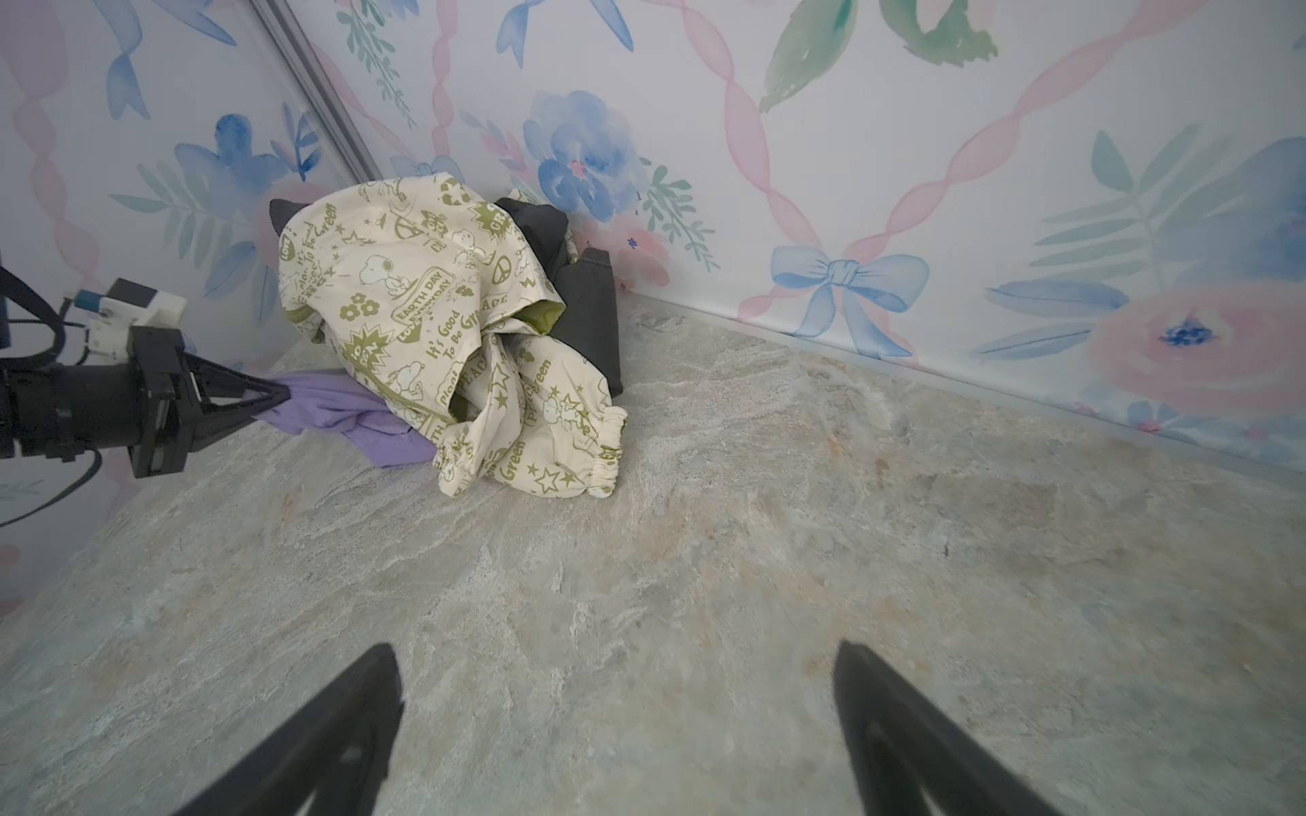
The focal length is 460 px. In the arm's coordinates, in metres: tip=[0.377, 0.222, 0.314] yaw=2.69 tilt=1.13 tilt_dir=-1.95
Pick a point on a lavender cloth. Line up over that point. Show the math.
Lavender cloth: pixel (328, 403)
Where the gripper would land: (670, 750)
Offset right in the image ≈ -0.299 m
Offset up in the image ≈ 0.252 m
Image right, in the arm's axes = (cos(yaw), sin(yaw)) = (cos(2.69), sin(2.69)) = (-0.900, 0.436)
Image up, in the arm's axes = (-sin(yaw), cos(yaw)) = (-0.436, -0.900)
Move = offset right × image right + offset up × image up = -0.299 × (-0.900, 0.436) + 0.252 × (-0.436, -0.900) = (0.159, -0.357) m
New position = tip + move = (0.377, 0.222) + (0.159, -0.357) = (0.536, -0.135) m
Distance to move = √(0.159² + (-0.357)²) = 0.391 m
Lined up before the move (within 0.02 m)? 0.391 ≥ 0.02, so no
